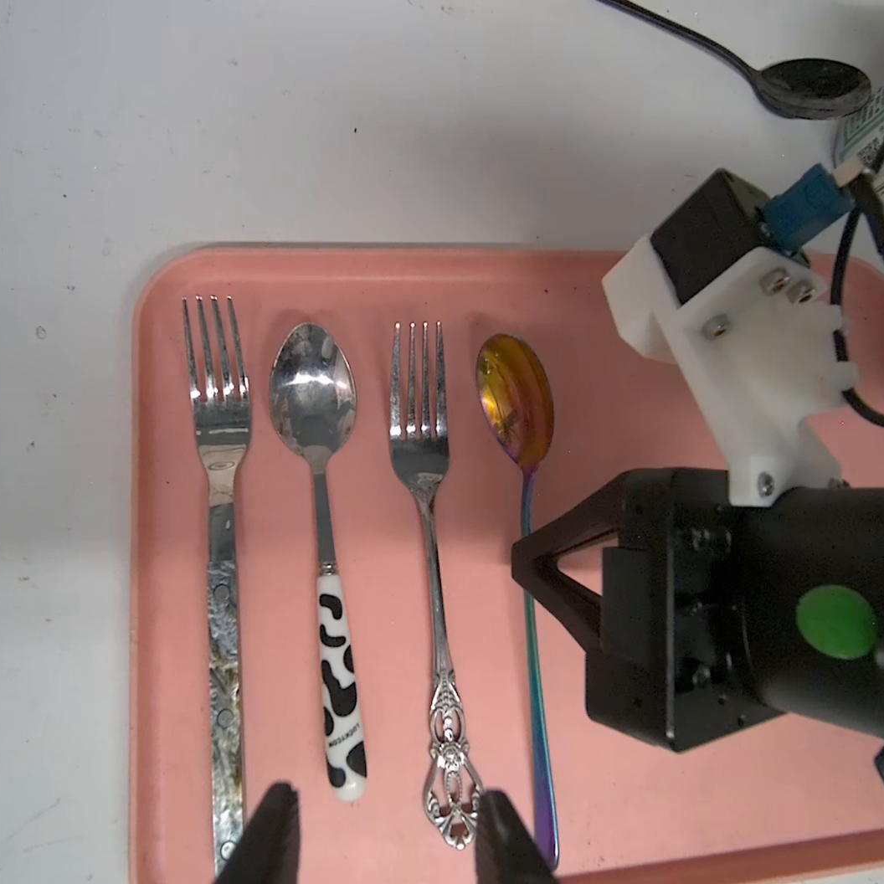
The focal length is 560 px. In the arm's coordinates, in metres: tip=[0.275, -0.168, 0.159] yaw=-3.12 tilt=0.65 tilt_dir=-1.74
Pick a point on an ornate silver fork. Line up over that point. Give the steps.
Ornate silver fork: at (421, 445)
Where the gripper would land: (345, 684)
Gap right in the picture ≈ 0.034 m
Gap up in the picture ≈ 0.095 m
Picture right, in the arm's axes = (cos(yaw), sin(yaw)) = (cos(-3.12), sin(-3.12)) = (-1.000, -0.022)
Picture up, in the arm's axes = (-sin(yaw), cos(yaw)) = (0.022, -1.000)
Move = gap right · picture right + gap up · picture up = 0.034 · (-1.000, -0.022) + 0.095 · (0.022, -1.000) = (-0.032, -0.096) m
New position = tip + move = (0.275, -0.168) + (-0.032, -0.096) = (0.243, -0.264) m
Length of the move = √((-0.032)² + (-0.096)²) = 0.101 m
Lined up already (within 0.02 m)? 0.101 ≥ 0.02, so no
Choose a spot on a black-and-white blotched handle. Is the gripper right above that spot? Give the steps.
Black-and-white blotched handle: at (340, 687)
Where the gripper would land: (345, 684)
Gap right in the picture ≈ -0.002 m
Gap up in the picture ≈ -0.001 m
Picture right, in the arm's axes = (cos(yaw), sin(yaw)) = (cos(-3.12), sin(-3.12)) = (-1.000, -0.022)
Picture up, in the arm's axes = (-sin(yaw), cos(yaw)) = (0.022, -1.000)
Move = gap right · picture right + gap up · picture up = -0.002 · (-1.000, -0.022) + (-0.001) · (0.022, -1.000) = (0.002, 0.001) m
New position = tip + move = (0.275, -0.168) + (0.002, 0.001) = (0.277, -0.167) m
Length of the move = √(0.002² + 0.001²) = 0.002 m
Lined up (within 0.02 m)? 0.002 < 0.02, so yes
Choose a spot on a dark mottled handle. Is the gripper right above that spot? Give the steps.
Dark mottled handle: at (224, 654)
Where the gripper would land: (345, 684)
Gap right in the picture ≈ -0.048 m
Gap up in the picture ≈ 0.012 m
Picture right, in the arm's axes = (cos(yaw), sin(yaw)) = (cos(-3.12), sin(-3.12)) = (-1.000, -0.022)
Picture up, in the arm's axes = (-sin(yaw), cos(yaw)) = (0.022, -1.000)
Move = gap right · picture right + gap up · picture up = -0.048 · (-1.000, -0.022) + 0.012 · (0.022, -1.000) = (0.048, -0.011) m
New position = tip + move = (0.275, -0.168) + (0.048, -0.011) = (0.323, -0.179) m
Length of the move = √(0.048² + (-0.011)²) = 0.049 m
Lined up (within 0.02 m)? 0.049 ≥ 0.02, so no
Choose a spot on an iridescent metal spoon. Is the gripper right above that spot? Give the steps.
Iridescent metal spoon: at (513, 403)
Where the gripper would land: (345, 684)
Gap right in the picture ≈ 0.072 m
Gap up in the picture ≈ 0.110 m
Picture right, in the arm's axes = (cos(yaw), sin(yaw)) = (cos(-3.12), sin(-3.12)) = (-1.000, -0.022)
Picture up, in the arm's axes = (-sin(yaw), cos(yaw)) = (0.022, -1.000)
Move = gap right · picture right + gap up · picture up = 0.072 · (-1.000, -0.022) + 0.110 · (0.022, -1.000) = (-0.070, -0.112) m
New position = tip + move = (0.275, -0.168) + (-0.070, -0.112) = (0.205, -0.280) m
Length of the move = √((-0.070)² + (-0.112)²) = 0.132 m
Lined up (within 0.02 m)? 0.132 ≥ 0.02, so no
